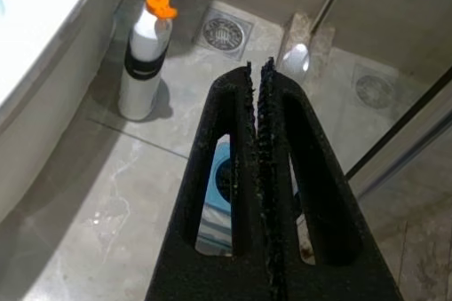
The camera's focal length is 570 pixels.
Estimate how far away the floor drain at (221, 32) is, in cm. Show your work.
True span ≈ 9.4 cm
Opposite edges: (202, 25), (246, 42)
Apparent span = √((246 − 202)² + (42 − 25)²) = 47 px
Distance from the camera = focal length × true span / apparent span = 570 × 9.4 / 47 = 114.0 cm
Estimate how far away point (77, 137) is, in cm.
95.8
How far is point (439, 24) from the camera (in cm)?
102.9
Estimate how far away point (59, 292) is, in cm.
83.0
